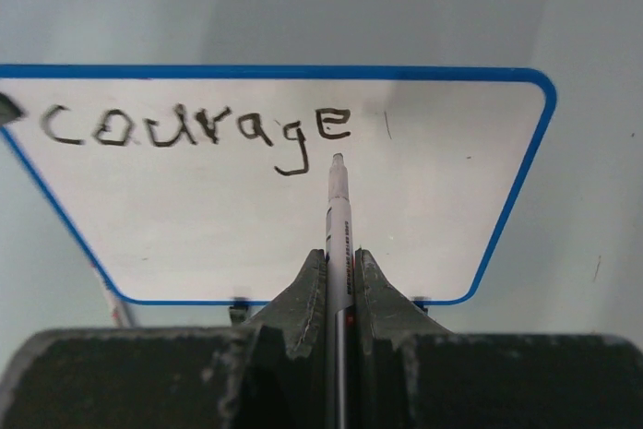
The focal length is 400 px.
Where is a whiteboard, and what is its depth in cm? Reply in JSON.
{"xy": [173, 155], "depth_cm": 22.4}
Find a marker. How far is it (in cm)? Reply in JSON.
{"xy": [339, 256], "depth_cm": 12.8}
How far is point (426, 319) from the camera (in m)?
0.08
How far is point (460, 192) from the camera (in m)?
0.25
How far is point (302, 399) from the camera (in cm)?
6.2
